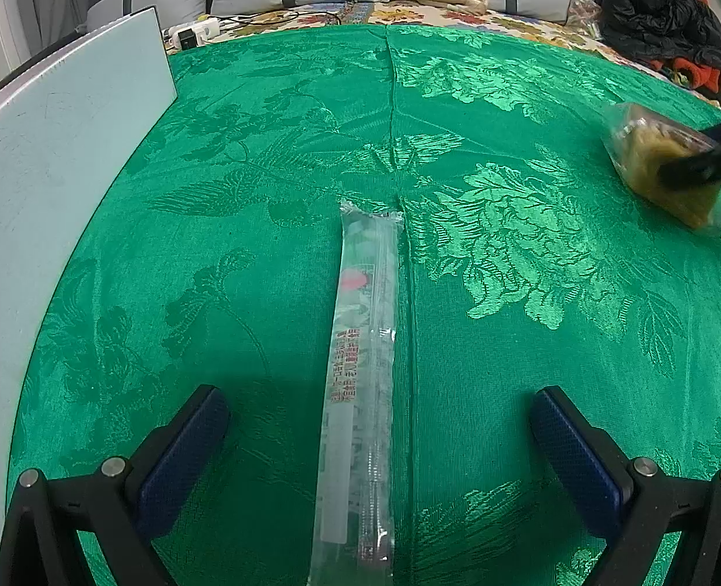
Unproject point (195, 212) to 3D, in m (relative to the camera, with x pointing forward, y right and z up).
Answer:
(0.171, -0.087, 0.042)

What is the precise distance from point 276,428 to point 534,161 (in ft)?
0.651

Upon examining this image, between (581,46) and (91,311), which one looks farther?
(581,46)

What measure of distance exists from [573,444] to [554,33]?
1.111 meters

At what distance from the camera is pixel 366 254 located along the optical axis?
147mm

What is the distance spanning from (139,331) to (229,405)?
0.057 meters

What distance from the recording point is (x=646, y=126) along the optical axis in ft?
0.466

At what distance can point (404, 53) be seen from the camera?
30.0 centimetres

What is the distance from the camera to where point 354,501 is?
0.309 ft

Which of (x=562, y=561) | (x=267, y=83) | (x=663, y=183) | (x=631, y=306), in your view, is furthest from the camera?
(x=267, y=83)

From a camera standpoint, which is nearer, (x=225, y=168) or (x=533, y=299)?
(x=533, y=299)

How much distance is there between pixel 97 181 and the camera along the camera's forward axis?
18.1 centimetres

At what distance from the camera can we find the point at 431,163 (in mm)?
185

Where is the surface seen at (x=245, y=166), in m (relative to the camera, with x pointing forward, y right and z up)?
(0.192, -0.068, 0.073)

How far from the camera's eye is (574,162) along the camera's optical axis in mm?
190

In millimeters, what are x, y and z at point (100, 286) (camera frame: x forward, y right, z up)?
(145, -131, 2)

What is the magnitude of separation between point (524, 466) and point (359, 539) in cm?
5.6

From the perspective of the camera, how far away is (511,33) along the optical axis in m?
0.636

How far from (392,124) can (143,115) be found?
0.657 feet

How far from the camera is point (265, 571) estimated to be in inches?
3.19

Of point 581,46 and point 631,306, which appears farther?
point 581,46

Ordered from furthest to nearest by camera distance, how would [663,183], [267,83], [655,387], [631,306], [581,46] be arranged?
[581,46]
[267,83]
[663,183]
[631,306]
[655,387]

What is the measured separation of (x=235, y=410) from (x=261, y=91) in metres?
0.255
